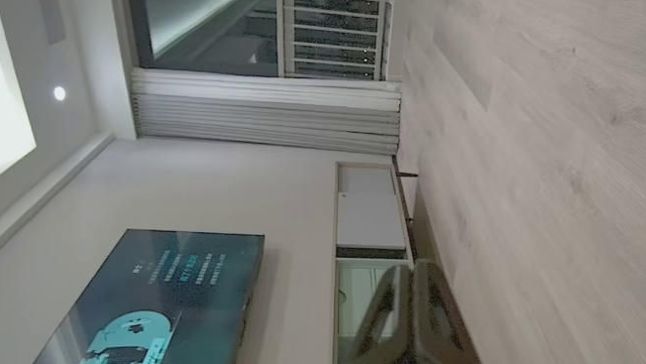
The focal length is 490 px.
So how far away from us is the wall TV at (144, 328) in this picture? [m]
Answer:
Close to 2.188 m.
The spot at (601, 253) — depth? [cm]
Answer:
About 85.7 cm from the camera.
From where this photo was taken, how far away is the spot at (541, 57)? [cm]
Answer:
The camera is 119.6 cm from the spot at (541, 57).
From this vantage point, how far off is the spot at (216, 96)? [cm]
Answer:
It's 411.8 cm away.
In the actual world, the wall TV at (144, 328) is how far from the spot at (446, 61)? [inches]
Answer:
Roughly 70.6 in in a straight line.
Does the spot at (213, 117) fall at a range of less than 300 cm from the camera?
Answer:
no
